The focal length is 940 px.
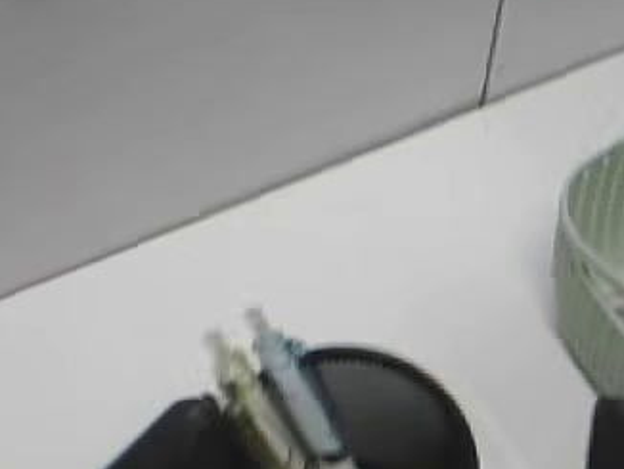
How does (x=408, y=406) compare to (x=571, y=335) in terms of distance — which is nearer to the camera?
(x=408, y=406)

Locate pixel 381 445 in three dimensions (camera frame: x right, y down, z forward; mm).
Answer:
(24, 72, 324)

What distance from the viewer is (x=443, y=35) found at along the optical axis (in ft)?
1.476

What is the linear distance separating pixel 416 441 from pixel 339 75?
0.622ft

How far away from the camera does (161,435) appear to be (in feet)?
0.350

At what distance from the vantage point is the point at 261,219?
18.20 inches

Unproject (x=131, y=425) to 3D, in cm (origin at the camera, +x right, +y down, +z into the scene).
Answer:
(-7.5, 7.9, 40.1)

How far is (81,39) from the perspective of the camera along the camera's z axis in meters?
0.357

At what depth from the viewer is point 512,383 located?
40.5cm

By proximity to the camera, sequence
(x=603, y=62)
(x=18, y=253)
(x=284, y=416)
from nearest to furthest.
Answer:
(x=284, y=416), (x=18, y=253), (x=603, y=62)

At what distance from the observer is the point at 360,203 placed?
1.530 feet

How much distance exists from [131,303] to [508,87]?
9.07 inches

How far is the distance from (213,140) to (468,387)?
0.158 m

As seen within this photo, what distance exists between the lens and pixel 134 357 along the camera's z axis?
41.9 centimetres

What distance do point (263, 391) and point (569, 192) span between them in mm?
147

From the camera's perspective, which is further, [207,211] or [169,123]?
[207,211]

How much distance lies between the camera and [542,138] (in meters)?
0.489

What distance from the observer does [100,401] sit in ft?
1.338

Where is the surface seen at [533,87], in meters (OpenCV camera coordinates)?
(0.124, -0.083, 0.517)

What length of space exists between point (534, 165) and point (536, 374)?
0.121m

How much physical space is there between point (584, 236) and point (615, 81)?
0.152 metres

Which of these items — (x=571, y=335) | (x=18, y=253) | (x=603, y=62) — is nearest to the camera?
(x=571, y=335)

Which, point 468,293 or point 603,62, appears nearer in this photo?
point 468,293
